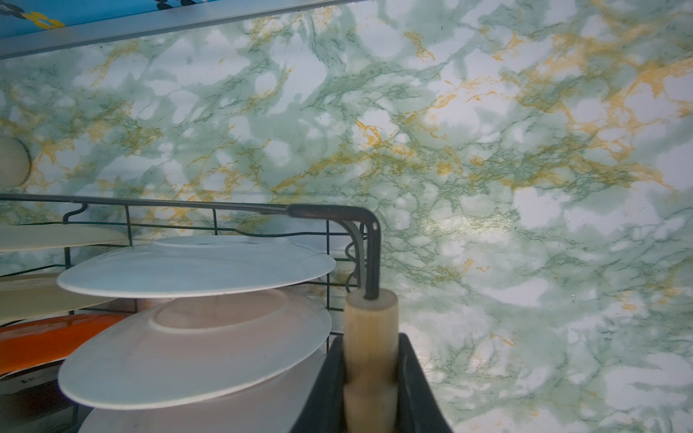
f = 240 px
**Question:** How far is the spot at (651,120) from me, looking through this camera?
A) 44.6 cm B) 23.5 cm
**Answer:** B

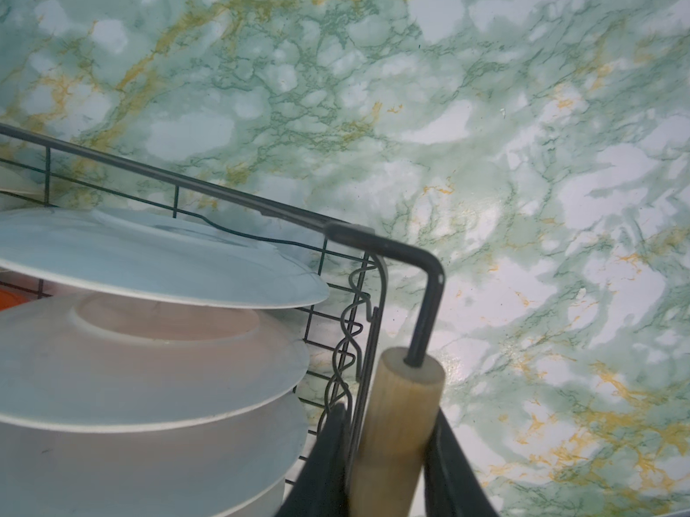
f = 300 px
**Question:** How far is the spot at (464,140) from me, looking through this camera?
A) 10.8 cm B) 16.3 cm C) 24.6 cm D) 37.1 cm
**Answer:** C

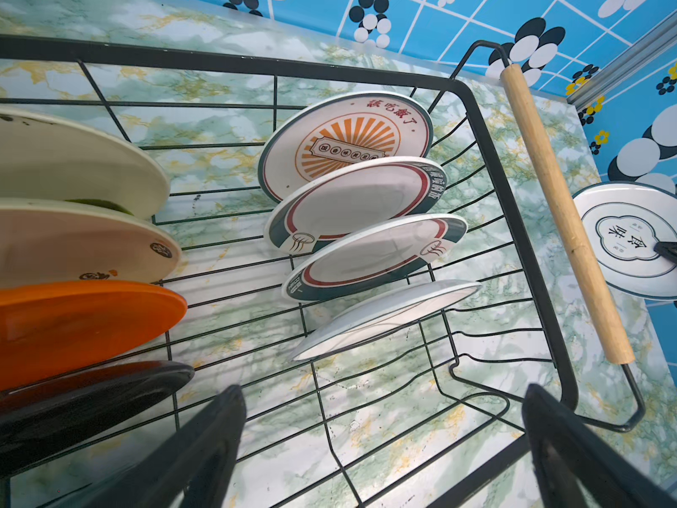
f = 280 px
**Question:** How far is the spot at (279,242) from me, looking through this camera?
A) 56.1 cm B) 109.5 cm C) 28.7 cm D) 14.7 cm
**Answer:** C

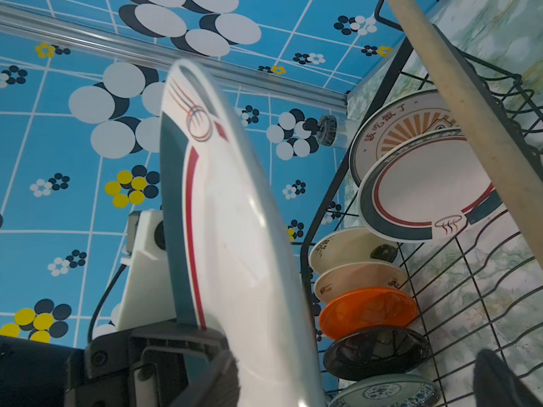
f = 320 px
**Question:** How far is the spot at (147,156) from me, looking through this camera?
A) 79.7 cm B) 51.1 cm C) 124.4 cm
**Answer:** A

